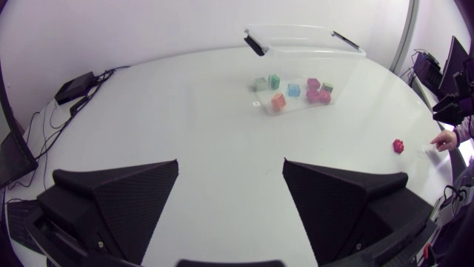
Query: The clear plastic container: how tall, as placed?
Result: 7.1 inches
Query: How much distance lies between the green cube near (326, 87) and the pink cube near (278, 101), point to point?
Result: 5.3 inches
